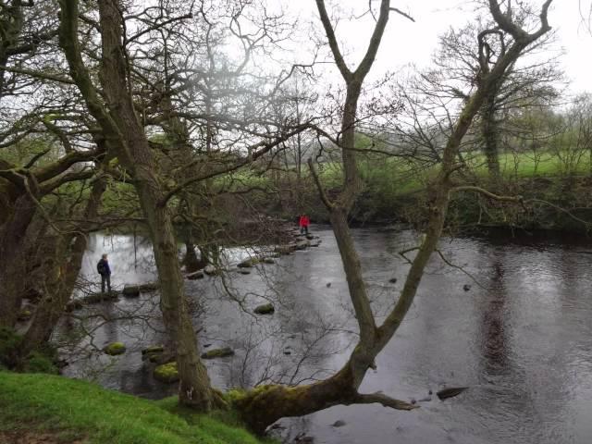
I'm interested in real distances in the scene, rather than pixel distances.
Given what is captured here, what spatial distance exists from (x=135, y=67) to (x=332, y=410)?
8.70 m

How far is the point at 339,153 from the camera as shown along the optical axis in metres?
9.16

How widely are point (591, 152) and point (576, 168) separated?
4.92 ft

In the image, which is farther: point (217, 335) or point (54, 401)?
point (217, 335)

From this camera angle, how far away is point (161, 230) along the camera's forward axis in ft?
22.5

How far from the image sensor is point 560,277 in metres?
18.5

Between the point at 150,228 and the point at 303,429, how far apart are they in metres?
5.65

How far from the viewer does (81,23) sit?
1003 cm

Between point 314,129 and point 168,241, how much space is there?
8.85ft

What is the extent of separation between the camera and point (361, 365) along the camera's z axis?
7.54 m

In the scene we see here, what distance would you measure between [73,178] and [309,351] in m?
7.66

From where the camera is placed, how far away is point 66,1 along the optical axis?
5.03m

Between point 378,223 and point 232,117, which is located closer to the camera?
point 232,117

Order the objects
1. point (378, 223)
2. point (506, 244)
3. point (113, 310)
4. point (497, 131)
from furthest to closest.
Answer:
point (378, 223) → point (506, 244) → point (113, 310) → point (497, 131)

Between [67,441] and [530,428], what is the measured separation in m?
8.46

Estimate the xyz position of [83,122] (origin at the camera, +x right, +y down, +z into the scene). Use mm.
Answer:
(-3965, -1857, 8844)

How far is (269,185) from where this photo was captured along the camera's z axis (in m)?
9.87

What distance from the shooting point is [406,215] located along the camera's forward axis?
9.40m

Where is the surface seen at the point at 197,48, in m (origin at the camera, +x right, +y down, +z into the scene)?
(-2.00, -3.52, 9.61)

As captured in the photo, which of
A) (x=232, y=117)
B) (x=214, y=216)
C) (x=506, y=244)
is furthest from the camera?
(x=506, y=244)

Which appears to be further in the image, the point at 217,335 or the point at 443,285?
the point at 443,285

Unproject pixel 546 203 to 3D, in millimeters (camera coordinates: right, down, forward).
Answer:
(3422, -259, 6477)
